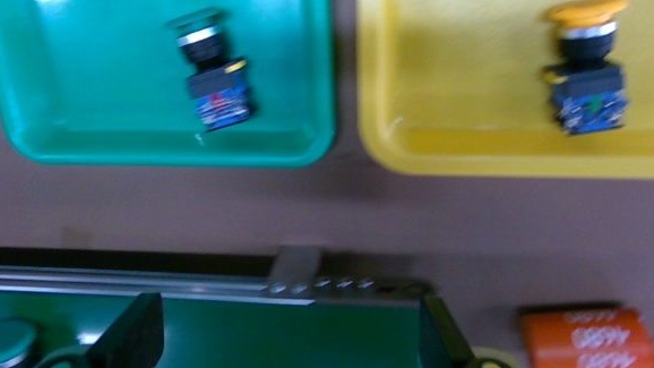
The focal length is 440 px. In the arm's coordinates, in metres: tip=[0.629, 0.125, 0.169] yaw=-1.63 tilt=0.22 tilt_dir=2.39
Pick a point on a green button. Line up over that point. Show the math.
Green button: pixel (6, 341)
Where the gripper would land: (339, 162)
Offset right in the image ≈ -0.247 m
Offset up in the image ≈ -0.125 m
Image right, in the arm's axes = (cos(yaw), sin(yaw)) = (cos(-1.63), sin(-1.63)) = (-0.059, -0.998)
Image up, in the arm's axes = (-sin(yaw), cos(yaw)) = (0.998, -0.059)
Move = offset right × image right + offset up × image up = -0.247 × (-0.059, -0.998) + (-0.125) × (0.998, -0.059) = (-0.110, 0.254) m
Target = tip + move = (0.629, 0.125) + (-0.110, 0.254) = (0.519, 0.379) m
Length of the move = √((-0.110)² + 0.254²) = 0.277 m
Lined up already (within 0.02 m)? 0.277 ≥ 0.02, so no
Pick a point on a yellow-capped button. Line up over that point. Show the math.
Yellow-capped button: pixel (591, 13)
Where the gripper would land: (339, 162)
Offset right in the image ≈ 0.150 m
Offset up in the image ≈ 0.106 m
Image right, in the arm's axes = (cos(yaw), sin(yaw)) = (cos(-1.63), sin(-1.63)) = (-0.059, -0.998)
Image up, in the arm's axes = (-sin(yaw), cos(yaw)) = (0.998, -0.059)
Move = offset right × image right + offset up × image up = 0.150 × (-0.059, -0.998) + 0.106 × (0.998, -0.059) = (0.097, -0.156) m
Target = tip + move = (0.629, 0.125) + (0.097, -0.156) = (0.726, -0.031) m
Length of the move = √(0.097² + (-0.156)²) = 0.184 m
Lined up already (within 0.02 m)? 0.184 ≥ 0.02, so no
